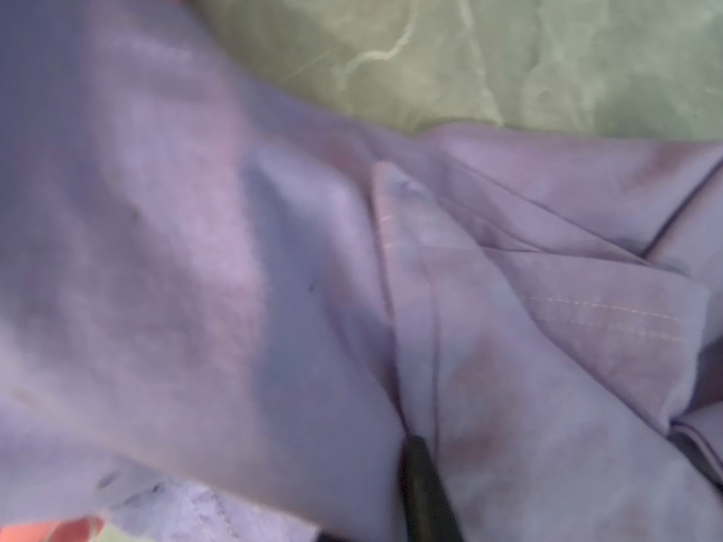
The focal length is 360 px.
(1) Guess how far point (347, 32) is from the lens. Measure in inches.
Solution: 4.8 inches.
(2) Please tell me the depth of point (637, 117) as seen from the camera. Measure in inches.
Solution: 5.4 inches.
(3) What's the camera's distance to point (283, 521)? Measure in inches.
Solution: 5.1 inches.
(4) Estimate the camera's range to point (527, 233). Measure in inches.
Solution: 4.7 inches.
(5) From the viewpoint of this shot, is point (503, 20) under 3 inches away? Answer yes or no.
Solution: No.
